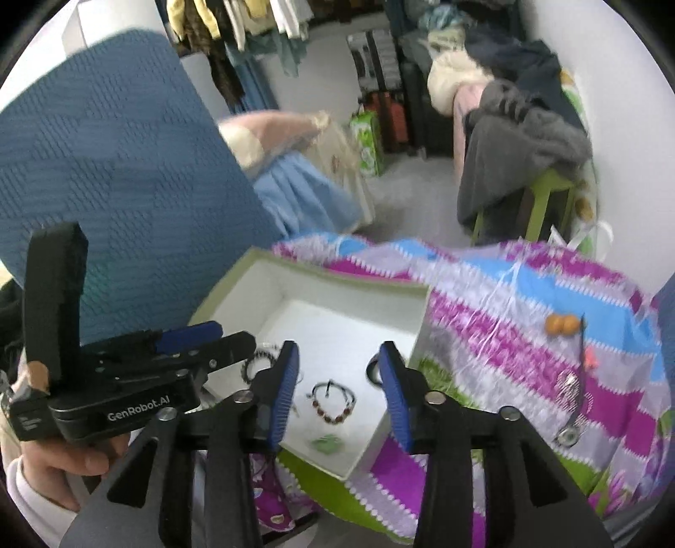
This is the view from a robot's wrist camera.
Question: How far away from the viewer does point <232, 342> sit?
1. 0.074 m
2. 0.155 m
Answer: 2.

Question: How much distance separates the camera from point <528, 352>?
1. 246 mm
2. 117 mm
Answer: 1.

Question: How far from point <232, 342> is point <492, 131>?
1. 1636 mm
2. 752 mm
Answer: 2.

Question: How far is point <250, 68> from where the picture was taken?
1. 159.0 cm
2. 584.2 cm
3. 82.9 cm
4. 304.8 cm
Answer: 1.

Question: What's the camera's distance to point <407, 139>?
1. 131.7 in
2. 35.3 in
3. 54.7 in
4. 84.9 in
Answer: 3.

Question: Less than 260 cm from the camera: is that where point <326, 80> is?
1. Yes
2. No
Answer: 1.

